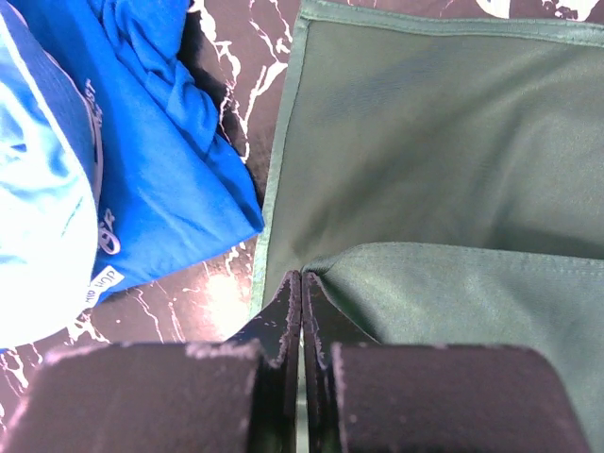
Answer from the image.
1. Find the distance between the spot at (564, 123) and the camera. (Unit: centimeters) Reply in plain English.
From the viewpoint of this photo, the spot at (564, 123) is 16.2 cm away.
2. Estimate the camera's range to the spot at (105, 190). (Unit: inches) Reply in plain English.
The camera sees the spot at (105, 190) at a depth of 8.8 in.
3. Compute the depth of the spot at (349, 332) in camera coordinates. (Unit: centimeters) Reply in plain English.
Along the camera's viewing axis, the spot at (349, 332) is 8.4 cm out.
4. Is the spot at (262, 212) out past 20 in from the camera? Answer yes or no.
no
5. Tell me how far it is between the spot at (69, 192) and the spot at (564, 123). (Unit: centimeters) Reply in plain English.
A straight line from the spot at (69, 192) to the spot at (564, 123) would be 26.9 cm long.
